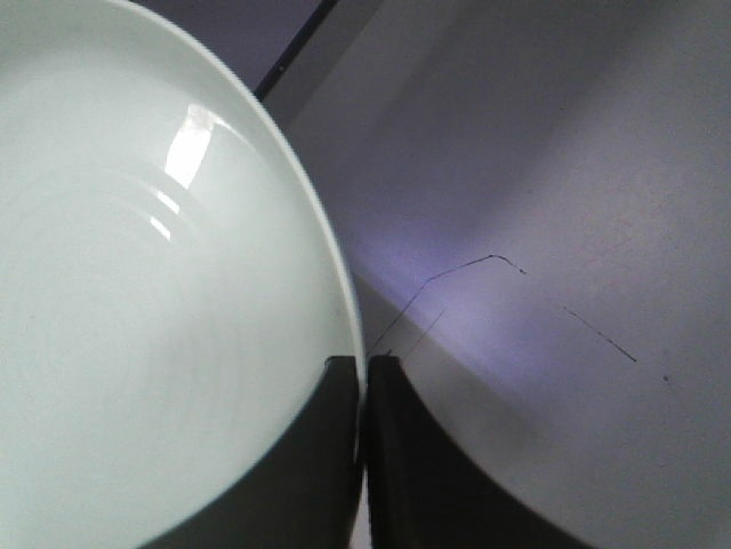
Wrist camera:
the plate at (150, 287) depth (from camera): 0.154 meters
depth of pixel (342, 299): 0.131 meters
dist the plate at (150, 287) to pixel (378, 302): 0.974 meters
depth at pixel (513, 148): 1.122 meters
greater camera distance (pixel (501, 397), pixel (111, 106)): pixel (501, 397)
